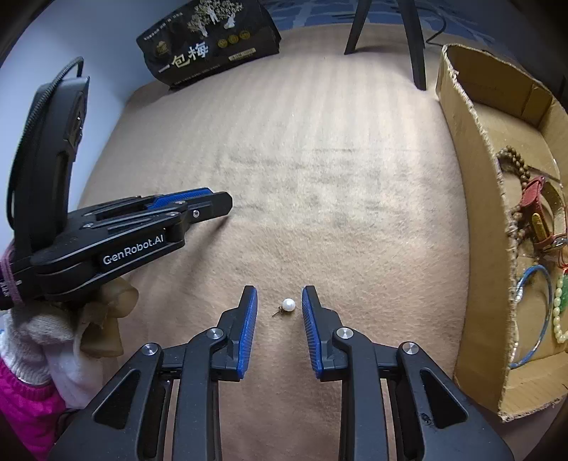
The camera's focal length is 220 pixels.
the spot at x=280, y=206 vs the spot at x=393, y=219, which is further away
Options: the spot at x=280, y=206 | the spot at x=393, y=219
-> the spot at x=280, y=206
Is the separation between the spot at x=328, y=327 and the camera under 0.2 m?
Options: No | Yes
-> Yes
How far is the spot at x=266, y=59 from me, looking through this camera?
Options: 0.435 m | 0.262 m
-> 0.262 m
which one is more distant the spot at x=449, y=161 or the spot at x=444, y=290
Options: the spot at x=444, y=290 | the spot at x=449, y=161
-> the spot at x=449, y=161
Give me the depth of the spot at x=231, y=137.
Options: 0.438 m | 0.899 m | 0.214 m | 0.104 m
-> 0.214 m
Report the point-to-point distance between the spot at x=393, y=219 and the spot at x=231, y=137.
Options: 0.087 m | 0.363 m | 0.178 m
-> 0.178 m
